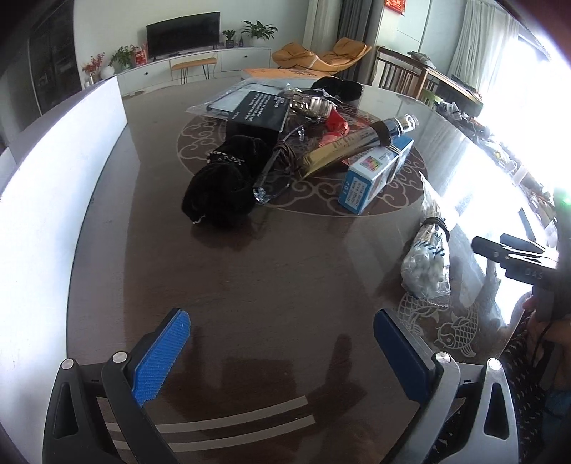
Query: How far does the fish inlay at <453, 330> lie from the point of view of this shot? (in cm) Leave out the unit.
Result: 12.9
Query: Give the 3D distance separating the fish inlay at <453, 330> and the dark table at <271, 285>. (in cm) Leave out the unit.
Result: 15.5
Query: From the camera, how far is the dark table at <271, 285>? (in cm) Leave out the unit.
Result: 14.2
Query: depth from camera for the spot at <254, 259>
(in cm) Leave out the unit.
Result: 15.2
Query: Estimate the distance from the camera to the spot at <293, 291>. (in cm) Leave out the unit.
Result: 14.1
